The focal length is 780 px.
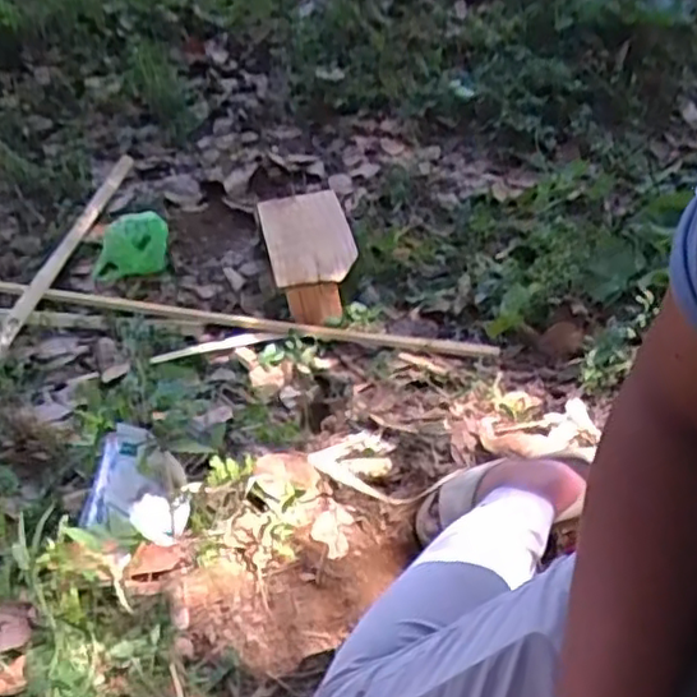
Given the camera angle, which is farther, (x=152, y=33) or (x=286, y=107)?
(x=152, y=33)

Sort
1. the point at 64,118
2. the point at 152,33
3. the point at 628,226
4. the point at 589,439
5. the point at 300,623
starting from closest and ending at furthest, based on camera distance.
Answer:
the point at 300,623 < the point at 589,439 < the point at 628,226 < the point at 64,118 < the point at 152,33

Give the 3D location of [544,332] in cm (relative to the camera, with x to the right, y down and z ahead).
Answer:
(38.3, -3.1, 152.4)

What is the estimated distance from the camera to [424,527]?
3.584 ft

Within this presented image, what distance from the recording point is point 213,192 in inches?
82.48

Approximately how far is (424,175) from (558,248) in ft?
1.751

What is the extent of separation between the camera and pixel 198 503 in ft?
3.765

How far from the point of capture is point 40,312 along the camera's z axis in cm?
177.2

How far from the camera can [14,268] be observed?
1929 millimetres

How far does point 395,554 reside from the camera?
1.083 m

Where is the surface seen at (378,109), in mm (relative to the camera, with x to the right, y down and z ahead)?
(88, -700, 2287)

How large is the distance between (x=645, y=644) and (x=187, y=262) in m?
1.625

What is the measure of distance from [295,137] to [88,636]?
67.59 inches

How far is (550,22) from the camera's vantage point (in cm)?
250.0

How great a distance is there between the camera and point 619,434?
480 mm

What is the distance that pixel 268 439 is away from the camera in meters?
1.319

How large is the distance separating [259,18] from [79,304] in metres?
1.353

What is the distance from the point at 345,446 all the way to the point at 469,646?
2.233 feet

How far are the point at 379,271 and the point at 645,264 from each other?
0.578 m

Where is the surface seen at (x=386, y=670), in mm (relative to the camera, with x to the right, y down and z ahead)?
(30, 257, 618)

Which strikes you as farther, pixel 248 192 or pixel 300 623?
pixel 248 192

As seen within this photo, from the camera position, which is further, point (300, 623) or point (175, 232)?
point (175, 232)

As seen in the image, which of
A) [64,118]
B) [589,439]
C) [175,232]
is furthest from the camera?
[64,118]
